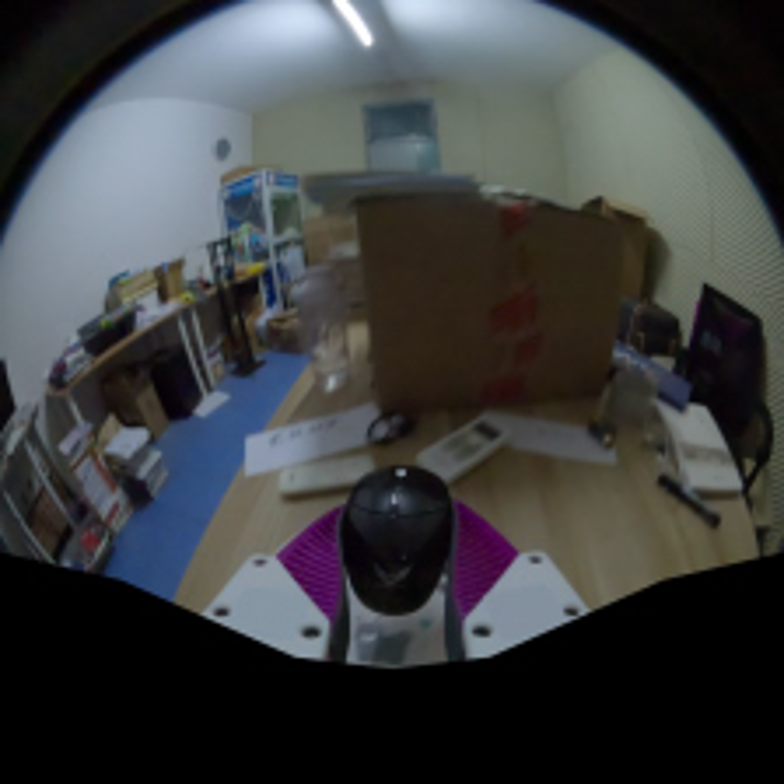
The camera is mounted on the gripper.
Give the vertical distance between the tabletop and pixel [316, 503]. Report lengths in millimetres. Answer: 0 millimetres
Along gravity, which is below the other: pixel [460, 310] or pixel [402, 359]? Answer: pixel [402, 359]
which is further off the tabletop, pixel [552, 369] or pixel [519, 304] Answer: pixel [519, 304]
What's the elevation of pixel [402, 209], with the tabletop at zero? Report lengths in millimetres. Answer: 298 millimetres
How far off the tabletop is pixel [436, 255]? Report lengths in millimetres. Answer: 237 millimetres
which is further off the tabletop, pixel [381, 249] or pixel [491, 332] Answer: pixel [381, 249]
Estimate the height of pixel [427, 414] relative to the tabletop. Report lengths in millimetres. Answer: 0 millimetres
